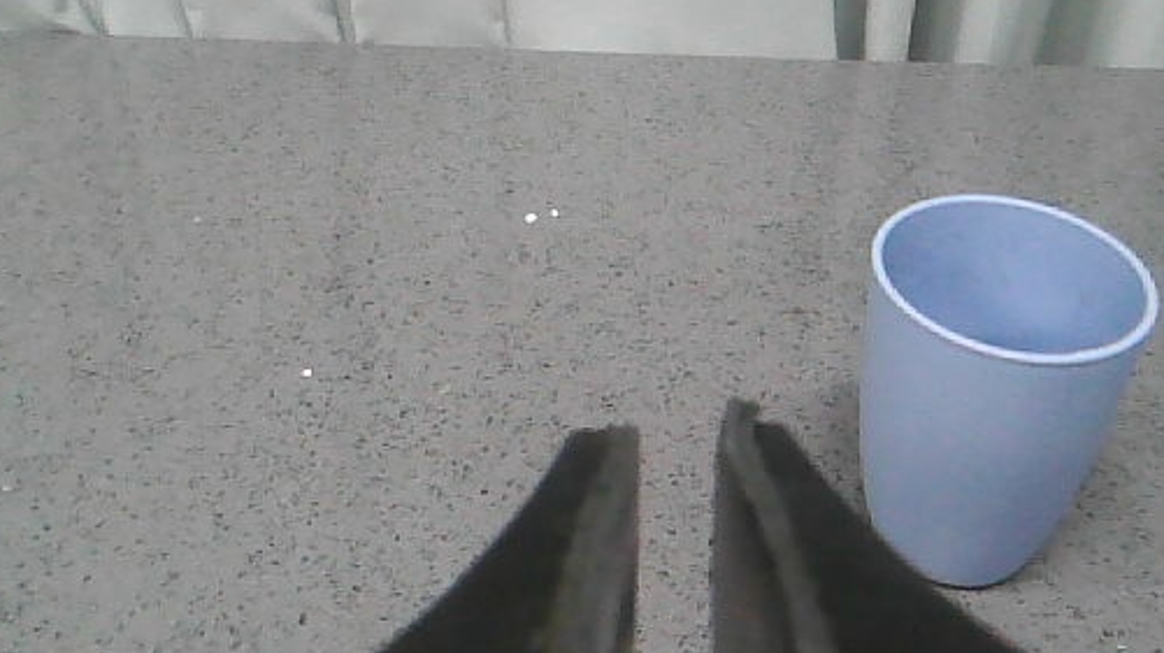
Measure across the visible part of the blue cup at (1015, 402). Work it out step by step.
Actual size ≈ 6.9 cm
Edges: (866, 339), (1104, 440)
Size in pixels = sqrt((1104 - 866)^2 + (440 - 339)^2) = 259 px
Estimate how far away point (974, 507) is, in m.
0.330
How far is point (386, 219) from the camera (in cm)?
52.0
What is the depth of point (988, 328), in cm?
37.3
